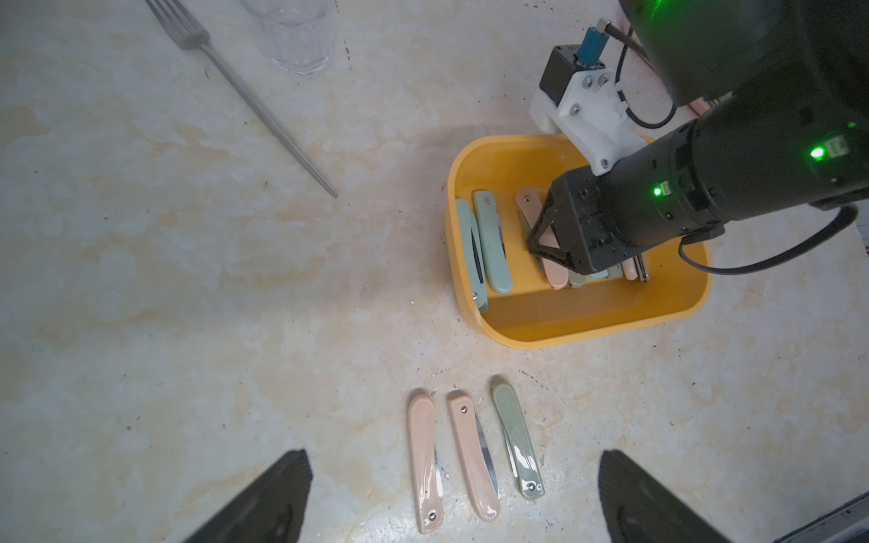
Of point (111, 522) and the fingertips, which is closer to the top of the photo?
the fingertips

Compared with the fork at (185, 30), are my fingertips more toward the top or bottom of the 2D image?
bottom

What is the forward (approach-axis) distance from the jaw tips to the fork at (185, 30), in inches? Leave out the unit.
10.5

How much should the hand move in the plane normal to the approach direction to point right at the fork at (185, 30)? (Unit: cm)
22.2 left, 15.0 up

